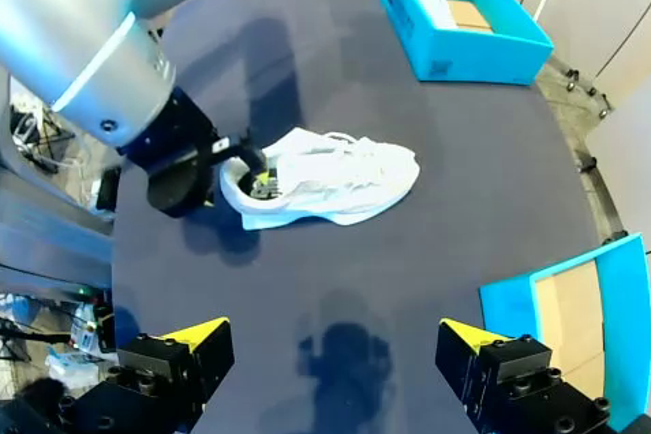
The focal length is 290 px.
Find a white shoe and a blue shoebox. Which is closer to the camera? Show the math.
White shoe: at (339, 178), depth ≈ 36.5 cm
Blue shoebox: at (505, 55), depth ≈ 43.4 cm
Comparison: 36.5 < 43.4
Closer: white shoe
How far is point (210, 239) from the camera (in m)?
0.437
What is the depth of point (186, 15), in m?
0.644
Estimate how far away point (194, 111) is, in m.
0.255
